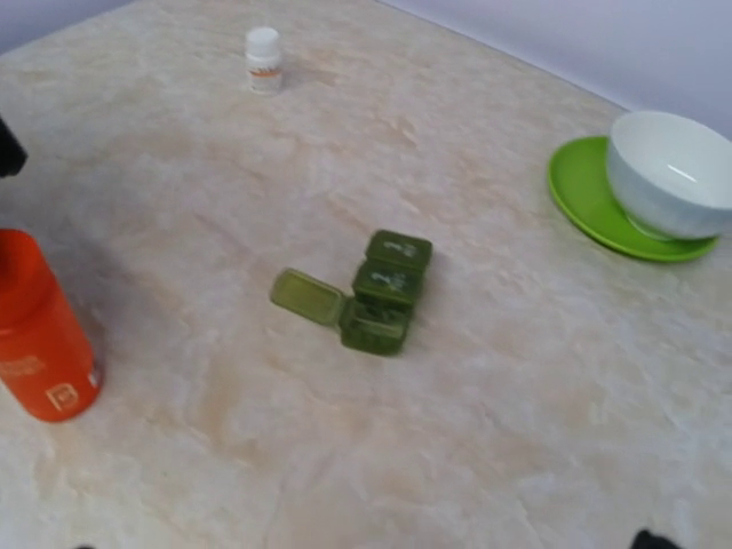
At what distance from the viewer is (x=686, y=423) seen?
0.326 meters

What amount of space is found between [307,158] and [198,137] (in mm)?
101

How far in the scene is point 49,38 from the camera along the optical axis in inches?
24.69

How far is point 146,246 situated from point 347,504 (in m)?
0.232

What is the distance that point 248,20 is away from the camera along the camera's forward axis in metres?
0.659

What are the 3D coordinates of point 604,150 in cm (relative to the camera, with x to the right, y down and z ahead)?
(21.5, -11.0, 48.6)

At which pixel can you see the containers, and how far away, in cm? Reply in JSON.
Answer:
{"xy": [383, 291], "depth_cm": 35.3}

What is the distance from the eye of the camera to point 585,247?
0.424m

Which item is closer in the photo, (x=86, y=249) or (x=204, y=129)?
(x=86, y=249)

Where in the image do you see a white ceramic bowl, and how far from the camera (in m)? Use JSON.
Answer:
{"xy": [669, 173], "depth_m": 0.439}

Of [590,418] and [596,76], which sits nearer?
[590,418]

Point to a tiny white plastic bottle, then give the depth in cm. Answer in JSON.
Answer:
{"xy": [263, 58], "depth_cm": 51.1}

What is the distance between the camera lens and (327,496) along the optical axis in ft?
0.955

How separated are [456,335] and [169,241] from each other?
21.2cm

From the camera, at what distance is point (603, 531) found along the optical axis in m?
0.282

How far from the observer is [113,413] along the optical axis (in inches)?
12.41

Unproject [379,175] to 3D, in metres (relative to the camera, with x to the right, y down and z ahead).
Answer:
(0.015, -0.080, 0.467)

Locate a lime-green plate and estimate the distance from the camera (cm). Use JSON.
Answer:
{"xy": [571, 195], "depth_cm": 45.3}

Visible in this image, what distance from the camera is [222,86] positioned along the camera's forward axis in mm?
553

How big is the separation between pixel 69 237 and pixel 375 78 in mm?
333

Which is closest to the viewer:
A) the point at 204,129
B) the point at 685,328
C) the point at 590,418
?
the point at 590,418
